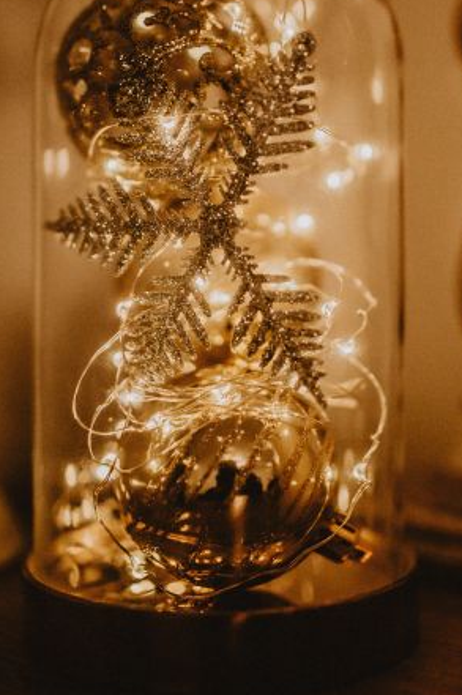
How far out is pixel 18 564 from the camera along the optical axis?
662 millimetres

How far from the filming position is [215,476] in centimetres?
43

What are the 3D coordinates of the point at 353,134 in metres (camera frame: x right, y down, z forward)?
(0.07, -0.12, 0.60)

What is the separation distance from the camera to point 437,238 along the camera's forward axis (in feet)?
2.29

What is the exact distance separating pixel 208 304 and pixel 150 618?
0.13 metres

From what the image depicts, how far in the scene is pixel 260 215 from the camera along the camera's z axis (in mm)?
534

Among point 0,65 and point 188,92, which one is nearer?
point 188,92

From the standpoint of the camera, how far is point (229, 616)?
0.44 m

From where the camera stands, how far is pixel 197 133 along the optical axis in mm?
451

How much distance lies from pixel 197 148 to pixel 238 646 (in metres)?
0.21

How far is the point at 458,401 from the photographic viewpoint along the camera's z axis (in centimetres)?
69

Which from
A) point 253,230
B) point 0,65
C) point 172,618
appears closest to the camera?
point 172,618

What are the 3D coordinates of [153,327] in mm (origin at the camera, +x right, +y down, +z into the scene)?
(-32, -9, 441)

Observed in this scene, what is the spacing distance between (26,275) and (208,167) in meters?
0.35

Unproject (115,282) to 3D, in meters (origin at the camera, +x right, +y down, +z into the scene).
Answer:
(-0.07, -0.04, 0.61)

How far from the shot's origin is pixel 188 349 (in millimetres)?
439

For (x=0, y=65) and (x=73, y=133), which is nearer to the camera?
(x=73, y=133)

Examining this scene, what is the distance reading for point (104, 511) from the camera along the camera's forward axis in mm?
590

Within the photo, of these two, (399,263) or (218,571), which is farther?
(399,263)

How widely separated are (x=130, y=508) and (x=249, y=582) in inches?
2.4

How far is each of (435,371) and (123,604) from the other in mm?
320

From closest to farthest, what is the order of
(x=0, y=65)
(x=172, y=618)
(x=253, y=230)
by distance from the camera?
(x=172, y=618), (x=253, y=230), (x=0, y=65)

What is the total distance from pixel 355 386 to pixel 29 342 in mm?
284
